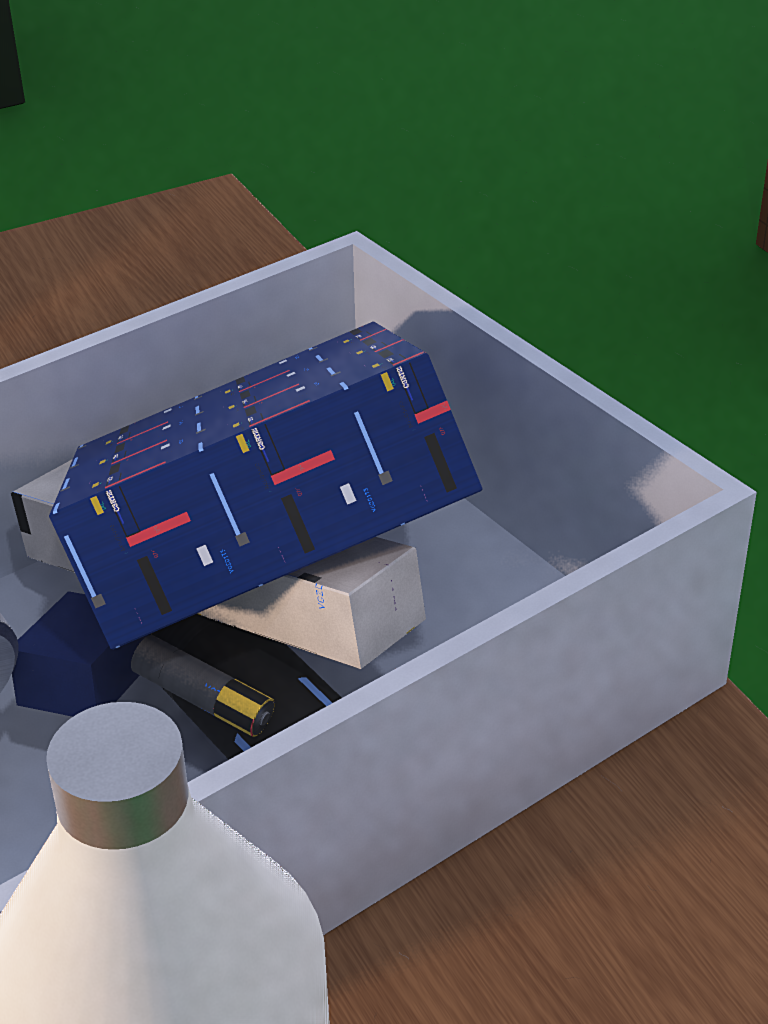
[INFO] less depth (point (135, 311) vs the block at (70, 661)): the block at (70, 661)
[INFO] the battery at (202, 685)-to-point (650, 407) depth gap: 172.3 centimeters
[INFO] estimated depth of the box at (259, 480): 68.7 centimeters
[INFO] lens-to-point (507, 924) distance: 71.0 centimeters
